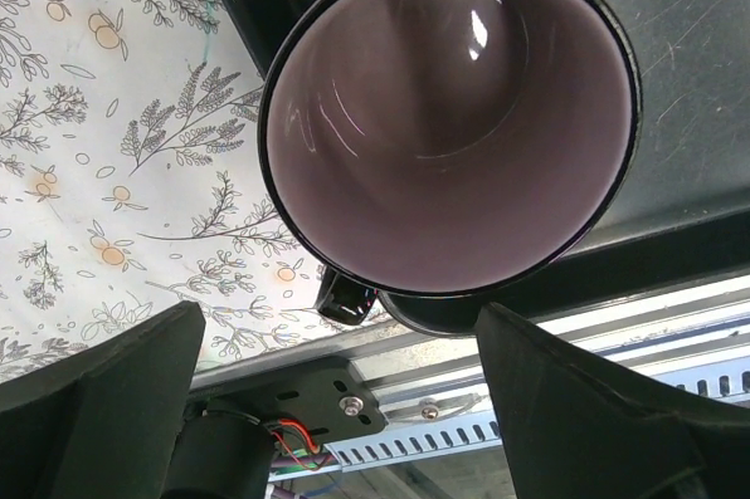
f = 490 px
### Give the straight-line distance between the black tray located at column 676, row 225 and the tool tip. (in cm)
16.8 centimeters.

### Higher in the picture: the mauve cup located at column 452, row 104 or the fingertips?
The mauve cup located at column 452, row 104.

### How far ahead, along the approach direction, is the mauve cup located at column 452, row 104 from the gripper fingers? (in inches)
3.4 inches.

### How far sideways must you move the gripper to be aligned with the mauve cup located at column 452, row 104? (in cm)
4.4 centimeters right.

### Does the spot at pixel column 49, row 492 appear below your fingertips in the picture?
Yes.

